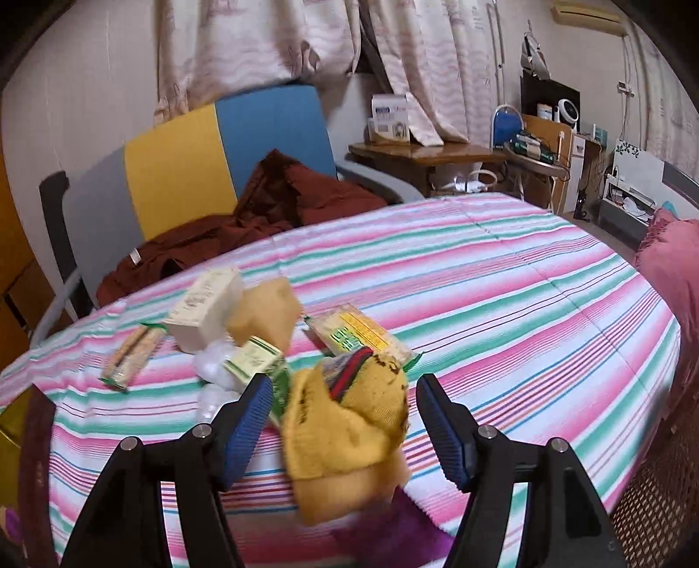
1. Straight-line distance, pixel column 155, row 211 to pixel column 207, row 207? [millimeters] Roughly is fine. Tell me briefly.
Pixel column 155, row 211 and pixel column 207, row 207 sit about 203mm from each other.
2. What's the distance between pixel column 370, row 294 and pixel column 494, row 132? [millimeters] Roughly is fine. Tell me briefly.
A string stretched from pixel column 370, row 294 to pixel column 494, row 132 would measure 1682mm.
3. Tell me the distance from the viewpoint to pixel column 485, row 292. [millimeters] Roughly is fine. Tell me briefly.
Pixel column 485, row 292 lies at roughly 279mm from the camera.
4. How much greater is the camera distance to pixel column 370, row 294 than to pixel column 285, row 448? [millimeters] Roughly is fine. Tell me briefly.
Depth-wise, pixel column 370, row 294 exceeds pixel column 285, row 448 by 184mm.
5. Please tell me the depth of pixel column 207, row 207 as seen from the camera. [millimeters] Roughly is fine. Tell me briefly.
From the lens, pixel column 207, row 207 is about 796mm away.
